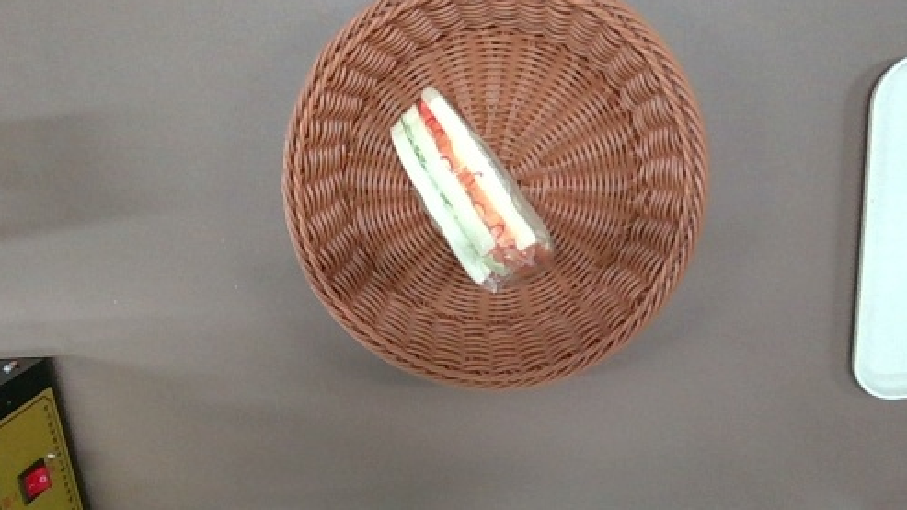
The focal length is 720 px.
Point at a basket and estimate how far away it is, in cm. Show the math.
Location: (619, 70)
Endpoints: (282, 174), (705, 174)
Apparent size = 705 - 282 = 423 px
Actual size: about 28.9 cm
Depth = focal length * actual size / apparent size = 720 * 28.9 / 423 = 49.2 cm
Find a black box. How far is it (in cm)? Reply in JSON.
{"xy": [19, 490], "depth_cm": 54.7}
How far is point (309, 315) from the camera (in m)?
0.584
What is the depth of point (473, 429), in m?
0.609
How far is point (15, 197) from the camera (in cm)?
56.5
